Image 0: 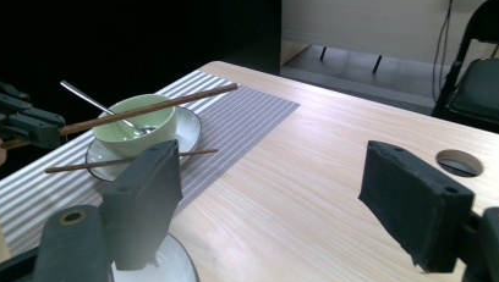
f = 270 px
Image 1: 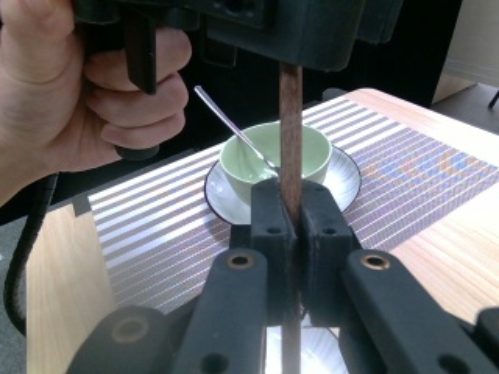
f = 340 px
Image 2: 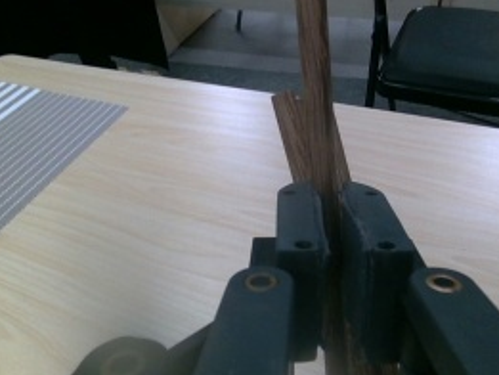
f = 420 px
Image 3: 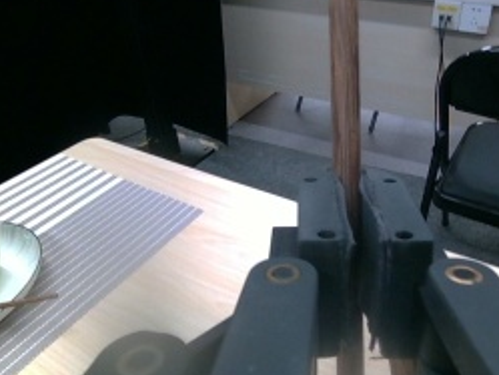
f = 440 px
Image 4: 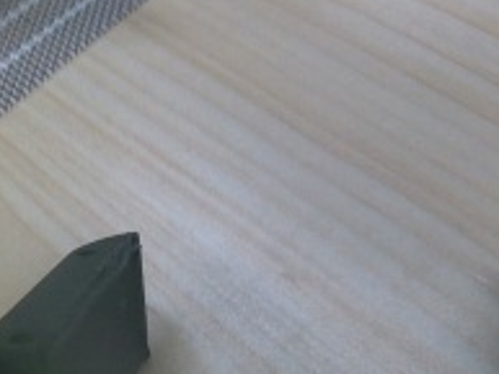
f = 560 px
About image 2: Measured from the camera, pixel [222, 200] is 385 millimeters away.
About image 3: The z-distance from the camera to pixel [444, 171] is 980 millimeters.
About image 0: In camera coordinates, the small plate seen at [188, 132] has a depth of 442 millimeters.
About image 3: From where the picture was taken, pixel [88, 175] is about 673 millimeters away.
